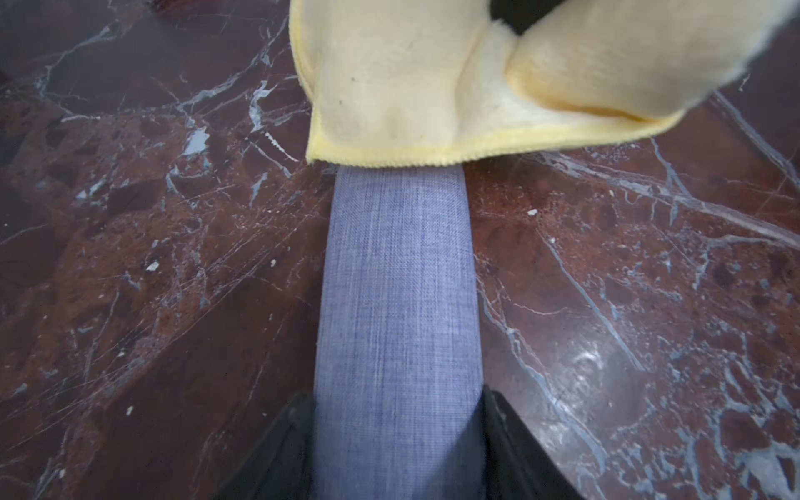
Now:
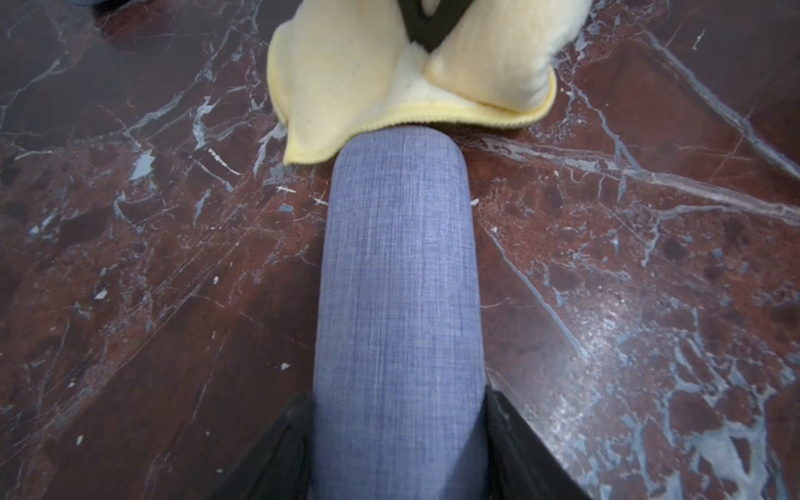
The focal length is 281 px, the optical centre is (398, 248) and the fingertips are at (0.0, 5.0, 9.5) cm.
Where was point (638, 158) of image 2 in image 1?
[689, 186]
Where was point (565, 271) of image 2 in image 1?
[620, 286]
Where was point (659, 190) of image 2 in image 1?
[709, 219]
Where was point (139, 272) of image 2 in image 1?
[193, 247]
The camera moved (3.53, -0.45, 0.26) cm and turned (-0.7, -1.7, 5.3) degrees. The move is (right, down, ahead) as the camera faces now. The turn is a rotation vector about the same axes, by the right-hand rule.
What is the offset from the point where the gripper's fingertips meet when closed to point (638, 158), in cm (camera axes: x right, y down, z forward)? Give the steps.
Match in image 1: (689, 186)
Lens distortion: small
Corrected for the turn = (689, 186) rotated by (0.7, 1.7, -5.3) degrees = (700, 152)
Shift in x = 700 - 638 = 62 px
Pixels from centre = 700 - 398 = 302 px
Depth = (focal length * move right - pixels from centre * move ahead) / shift = (281 * 3.53 - 302 * 0.26) / 62 = (991.93 - 78.52) / 62 = 913.41 / 62 = 14.7 cm
Right of the camera ≈ 12.6 cm
Down from the camera ≈ -4.4 cm
From the fingertips = (right, down, depth) - fingertips = (12.6, -4.4, 14.7) - (0.0, 5.0, 9.5) = (12.6, -9.4, 5.2) cm
Between the fingers? no
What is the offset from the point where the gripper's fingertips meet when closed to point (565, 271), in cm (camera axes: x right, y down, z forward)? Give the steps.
Match in image 1: (620, 286)
Lens distortion: small
Corrected for the turn = (620, 286) rotated by (0.7, 1.7, -5.3) degrees = (636, 262)
Shift in x = 636 - 565 = 71 px
Pixels from centre = 636 - 398 = 238 px
Depth = (focal length * move right - pixels from centre * move ahead) / shift = (281 * 3.53 - 238 * 0.26) / 71 = (991.93 - 61.88) / 71 = 930.05 / 71 = 13.1 cm
Right of the camera = (x - centre x) * depth / focal length = (565 - 398) * 13.1 / 281 = 7.8 cm
Down from the camera = (y - centre y) * depth / focal length = (271 - 248) * 13.1 / 281 = 1.1 cm
From the fingertips = (right, down, depth) - fingertips = (7.8, 1.1, 13.1) - (0.0, 5.0, 9.5) = (7.8, -3.9, 3.6) cm
Between the fingers? no
